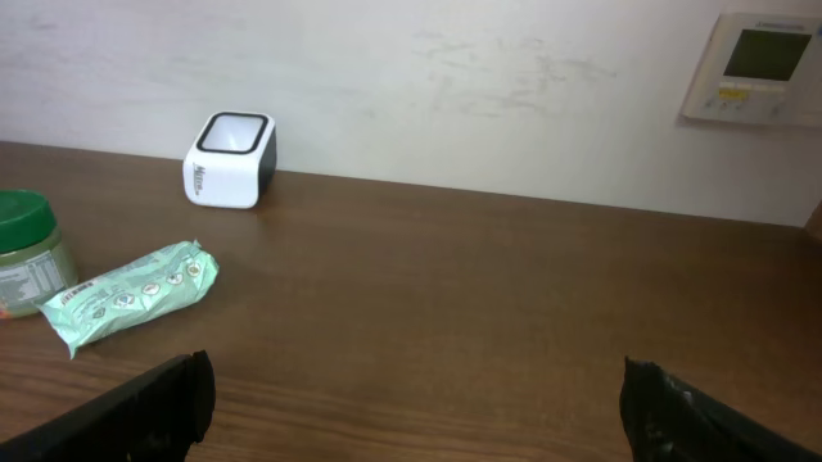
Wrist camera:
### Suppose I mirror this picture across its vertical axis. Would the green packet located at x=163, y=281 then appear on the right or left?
Right

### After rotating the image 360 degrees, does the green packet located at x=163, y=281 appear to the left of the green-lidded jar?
No

